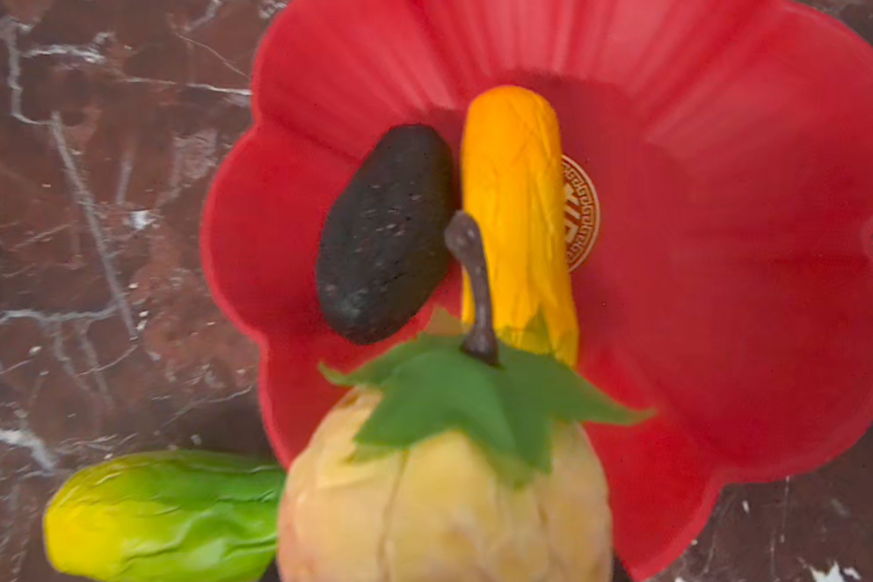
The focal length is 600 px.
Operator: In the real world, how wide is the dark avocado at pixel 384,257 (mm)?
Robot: 50
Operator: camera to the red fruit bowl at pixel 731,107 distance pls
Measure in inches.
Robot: 9.6
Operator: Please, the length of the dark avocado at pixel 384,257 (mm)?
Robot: 82
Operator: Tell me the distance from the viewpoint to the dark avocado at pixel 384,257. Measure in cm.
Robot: 21.9
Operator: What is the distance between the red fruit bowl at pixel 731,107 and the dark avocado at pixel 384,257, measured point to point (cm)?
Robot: 15.2
